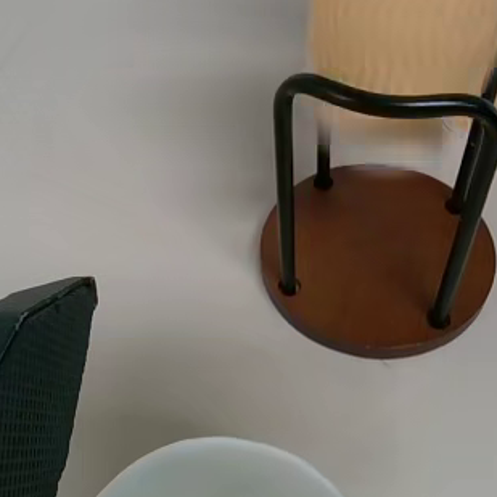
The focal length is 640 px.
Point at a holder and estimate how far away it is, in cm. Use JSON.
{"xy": [377, 227], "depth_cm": 29.3}
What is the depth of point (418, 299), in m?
0.268
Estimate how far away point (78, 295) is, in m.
0.096
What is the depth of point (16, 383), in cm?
7.2
